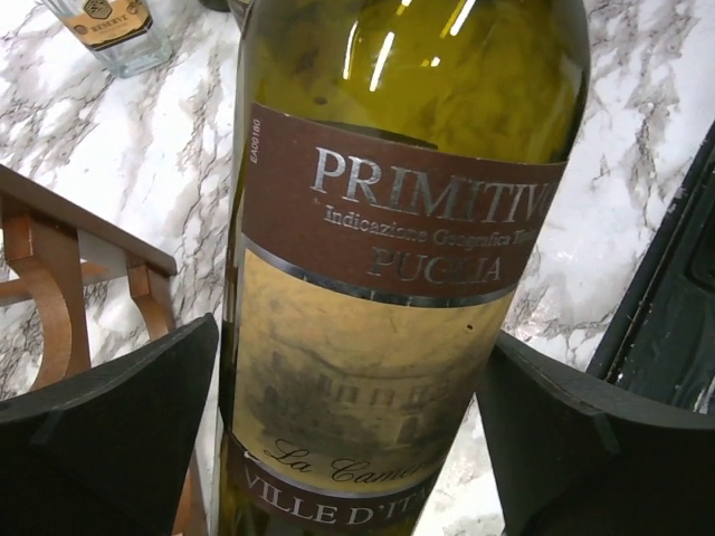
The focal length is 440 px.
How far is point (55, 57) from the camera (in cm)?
42.2
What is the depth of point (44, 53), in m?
0.424
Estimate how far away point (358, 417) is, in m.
0.094
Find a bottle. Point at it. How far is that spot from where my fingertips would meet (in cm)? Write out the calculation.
Where the fingertips would meet: pixel (341, 329), depth ≈ 14.9 cm
Bottle: pixel (408, 127), depth ≈ 7.1 cm
Forward = object depth - fingertip depth = 7.1 - 14.9 = -7.8 cm
Right of the fingertips ≈ 1.4 cm
Down from the fingertips ≈ -4.2 cm
Straight-line distance = sqrt(forward^2 + right^2 + down^2) = sqrt((-7.8)^2 + 1.4^2 + (-4.2)^2) = 9.0 cm
